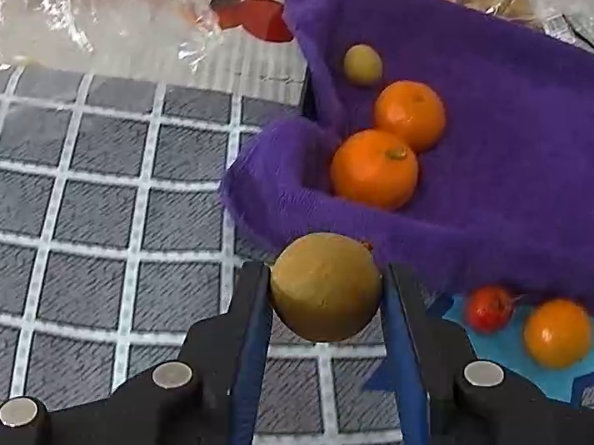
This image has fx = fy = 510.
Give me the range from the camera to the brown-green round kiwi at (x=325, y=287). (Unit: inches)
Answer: Approximately 4.1 inches.
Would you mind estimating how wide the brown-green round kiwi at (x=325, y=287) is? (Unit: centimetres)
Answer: Somewhere near 2.5 centimetres.
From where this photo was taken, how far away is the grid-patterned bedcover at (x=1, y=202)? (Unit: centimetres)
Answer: Somewhere near 20.7 centimetres.
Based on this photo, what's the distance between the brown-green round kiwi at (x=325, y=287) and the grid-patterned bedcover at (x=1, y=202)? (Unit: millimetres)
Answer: Estimated: 185 millimetres.
